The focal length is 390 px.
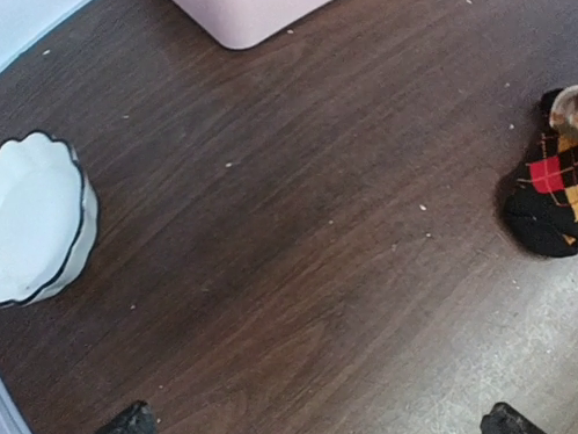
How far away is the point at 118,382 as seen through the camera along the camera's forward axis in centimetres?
25.7

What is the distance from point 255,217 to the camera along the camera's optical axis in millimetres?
288

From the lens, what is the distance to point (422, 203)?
286 millimetres

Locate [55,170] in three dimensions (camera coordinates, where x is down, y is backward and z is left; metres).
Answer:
(-0.040, -0.286, 0.196)

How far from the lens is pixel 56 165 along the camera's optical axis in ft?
0.925

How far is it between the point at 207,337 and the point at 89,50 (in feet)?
1.015

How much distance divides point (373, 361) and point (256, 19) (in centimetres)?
28.0

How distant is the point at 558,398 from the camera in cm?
23.5

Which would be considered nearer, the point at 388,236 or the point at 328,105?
the point at 388,236

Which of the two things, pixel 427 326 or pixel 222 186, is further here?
pixel 222 186

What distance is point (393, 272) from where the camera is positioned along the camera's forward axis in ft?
0.892

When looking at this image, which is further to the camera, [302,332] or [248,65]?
[248,65]

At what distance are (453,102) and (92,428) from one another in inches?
15.81

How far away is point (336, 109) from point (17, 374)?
351 millimetres

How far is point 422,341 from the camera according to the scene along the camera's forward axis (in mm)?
257

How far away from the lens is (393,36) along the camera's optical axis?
33.3cm

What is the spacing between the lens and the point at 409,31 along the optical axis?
0.335m

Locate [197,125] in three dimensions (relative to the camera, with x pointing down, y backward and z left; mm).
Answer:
(-75, -313, 76)

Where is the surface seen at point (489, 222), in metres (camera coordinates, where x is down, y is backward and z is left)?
(0.003, -0.279, -0.157)

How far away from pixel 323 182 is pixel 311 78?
0.098 metres

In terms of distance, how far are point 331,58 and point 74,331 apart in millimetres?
314
